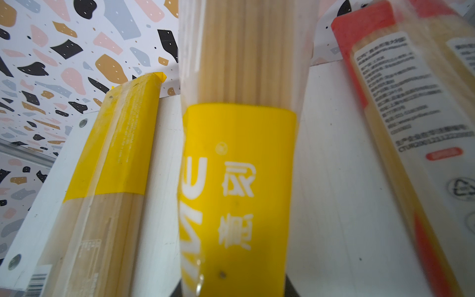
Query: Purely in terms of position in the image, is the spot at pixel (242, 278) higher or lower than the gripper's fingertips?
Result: lower
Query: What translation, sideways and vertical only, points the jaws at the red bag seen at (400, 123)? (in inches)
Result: 4.2 right / 2.1 up
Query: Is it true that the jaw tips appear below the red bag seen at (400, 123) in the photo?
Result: yes
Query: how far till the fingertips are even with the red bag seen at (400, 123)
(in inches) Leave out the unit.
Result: 1.6
